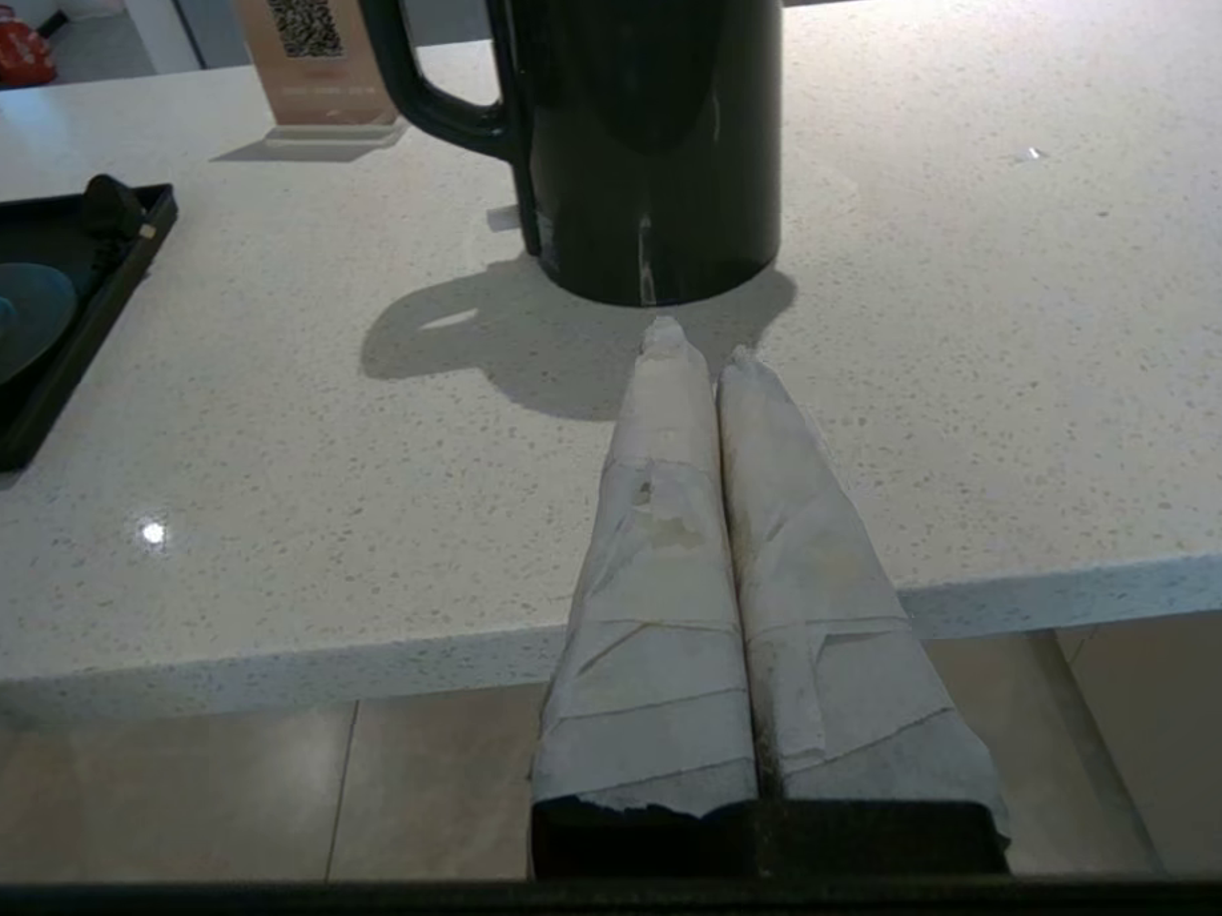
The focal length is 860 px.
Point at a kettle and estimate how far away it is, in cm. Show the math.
Location: (635, 117)
Endpoints: (425, 132), (780, 132)
Span in pixels = 780 - 425 = 355 px
Real span ≈ 17.1 cm
Distance = focal length × real span / span in pixels = 860 × 17.1 / 355 = 41.4 cm
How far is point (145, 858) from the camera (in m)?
1.09
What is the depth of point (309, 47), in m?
0.58
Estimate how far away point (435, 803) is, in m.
1.12
